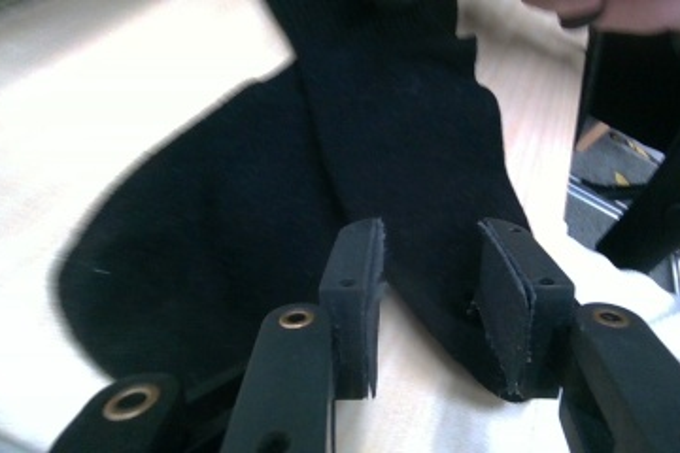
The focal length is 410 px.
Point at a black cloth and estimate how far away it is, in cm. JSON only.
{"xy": [348, 142], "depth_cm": 16.2}
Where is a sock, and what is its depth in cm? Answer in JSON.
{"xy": [407, 114], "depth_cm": 18.0}
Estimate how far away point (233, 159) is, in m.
0.14
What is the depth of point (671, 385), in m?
0.05
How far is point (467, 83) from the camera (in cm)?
20.3
